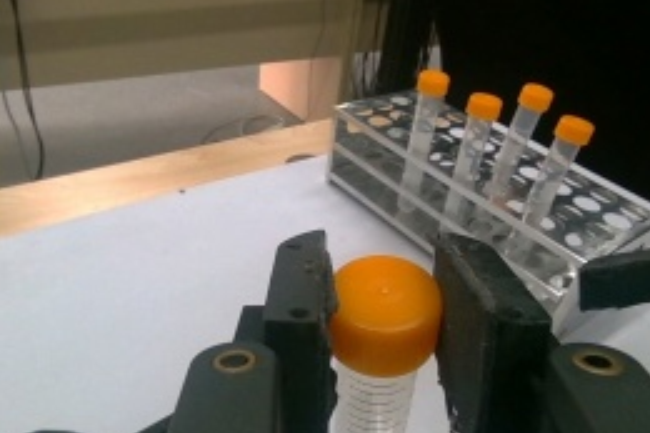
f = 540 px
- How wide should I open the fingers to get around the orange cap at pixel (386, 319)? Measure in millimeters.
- The orange cap at pixel (386, 319) has a width of 17 mm.
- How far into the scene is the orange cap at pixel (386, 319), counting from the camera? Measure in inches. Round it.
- The camera is separated from the orange cap at pixel (386, 319) by 4 in.
